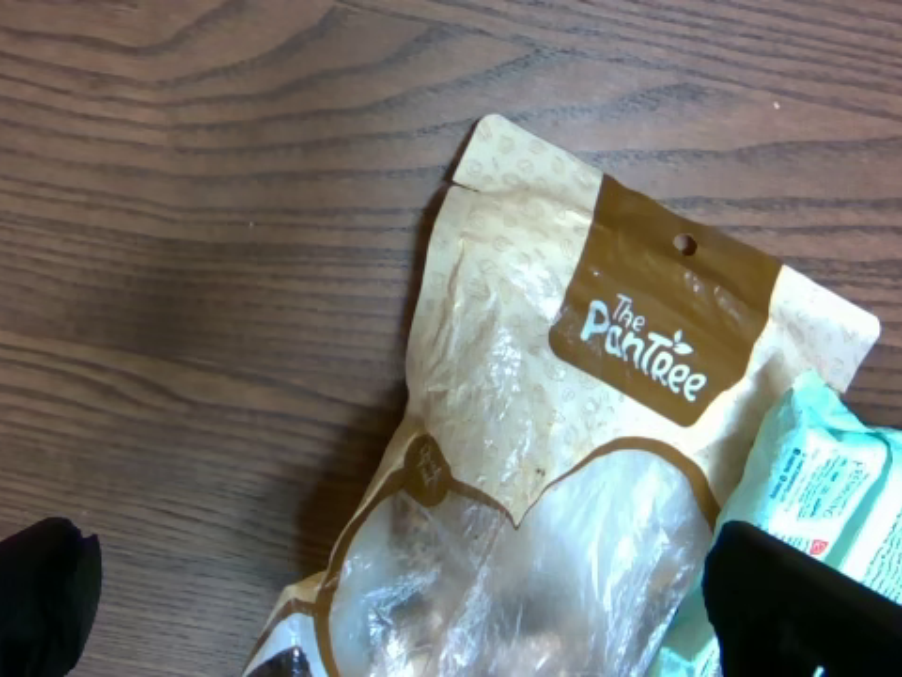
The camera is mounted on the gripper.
[request] Seen from the wrist camera, if the arm fetches the teal wipes pack at (859,491) and brings it back to the gripper's starting point, is the trip back a move to the left?
[reply] Yes.
[request] Starting from the centre of the picture, which direction leads toward the teal wipes pack at (859,491), right or left?
[reply] Right.
[request] Which side of the image centre is crowded by the tan Pantree snack bag at (617,331), left or right?
[reply] Right.
